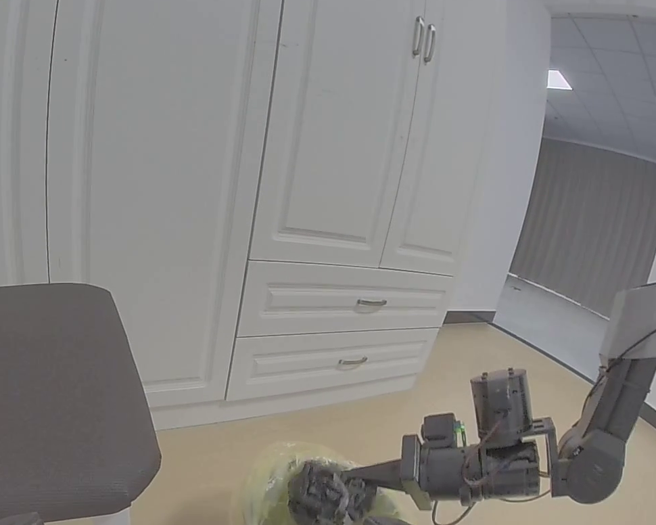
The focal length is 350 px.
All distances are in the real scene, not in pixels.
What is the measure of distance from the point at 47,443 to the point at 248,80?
680 mm

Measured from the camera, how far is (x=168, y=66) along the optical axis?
1.803 feet

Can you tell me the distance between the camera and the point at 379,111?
0.86m

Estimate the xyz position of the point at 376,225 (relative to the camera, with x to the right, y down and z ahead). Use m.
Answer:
(0.124, -0.095, 0.950)

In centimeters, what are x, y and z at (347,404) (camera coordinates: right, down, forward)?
(8.0, 45.1, 110.6)

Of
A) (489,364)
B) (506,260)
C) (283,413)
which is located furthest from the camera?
(506,260)

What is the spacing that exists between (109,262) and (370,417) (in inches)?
34.93

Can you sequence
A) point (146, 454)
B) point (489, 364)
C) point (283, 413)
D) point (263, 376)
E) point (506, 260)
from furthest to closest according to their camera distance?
point (506, 260) → point (489, 364) → point (283, 413) → point (263, 376) → point (146, 454)

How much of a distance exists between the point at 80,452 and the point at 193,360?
23.90 inches

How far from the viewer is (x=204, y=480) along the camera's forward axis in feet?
2.04

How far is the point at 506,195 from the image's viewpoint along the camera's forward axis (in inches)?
96.76

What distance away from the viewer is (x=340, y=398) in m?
1.09

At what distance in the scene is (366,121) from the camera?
0.84 metres

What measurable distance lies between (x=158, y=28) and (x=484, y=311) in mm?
2757

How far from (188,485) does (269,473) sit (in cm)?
32.3

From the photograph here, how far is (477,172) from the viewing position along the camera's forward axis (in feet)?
3.84

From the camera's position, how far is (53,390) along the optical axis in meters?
0.19

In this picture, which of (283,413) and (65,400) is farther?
(283,413)

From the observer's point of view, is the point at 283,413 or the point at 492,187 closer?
the point at 283,413

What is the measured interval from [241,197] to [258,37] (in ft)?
1.04

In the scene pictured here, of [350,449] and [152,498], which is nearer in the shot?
[152,498]

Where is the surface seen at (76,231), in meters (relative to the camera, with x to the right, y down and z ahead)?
(-0.422, -0.076, 0.511)

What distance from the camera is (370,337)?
106.7 cm
